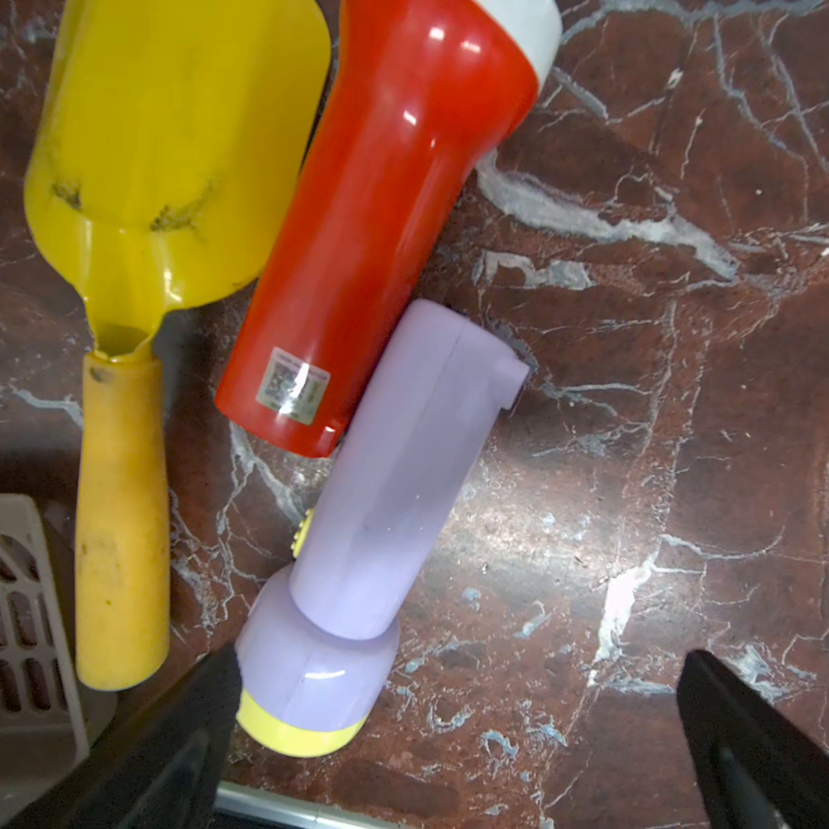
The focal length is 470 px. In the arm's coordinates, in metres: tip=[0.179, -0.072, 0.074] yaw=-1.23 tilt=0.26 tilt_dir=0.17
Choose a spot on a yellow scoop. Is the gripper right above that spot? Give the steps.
Yellow scoop: at (185, 90)
Going straight down, the gripper lands at: (448, 522)
Offset right in the picture: about -0.063 m
Offset up in the picture: about 0.118 m
Picture right, in the arm's axes = (cos(yaw), sin(yaw)) = (cos(-1.23), sin(-1.23)) = (0.334, -0.942)
Picture up, in the arm's axes = (-sin(yaw), cos(yaw)) = (0.942, 0.334)
Move = offset right * picture right + offset up * picture up = -0.063 * (0.334, -0.942) + 0.118 * (0.942, 0.334) = (0.090, 0.099) m
New position = tip + move = (0.179, -0.072) + (0.090, 0.099) = (0.269, 0.027) m
Length of the move = sqrt(0.090^2 + 0.099^2) = 0.134 m
Lined up (within 0.02 m)? 0.134 >= 0.02, so no
